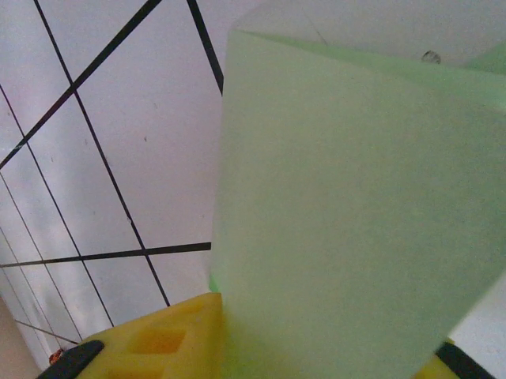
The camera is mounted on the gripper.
From the fingertips, how would one move along the gripper's axes to arrive at the green paper near (360, 220)? Use cm. -> Right 2.1 centimetres / up 3.8 centimetres / back 1.2 centimetres
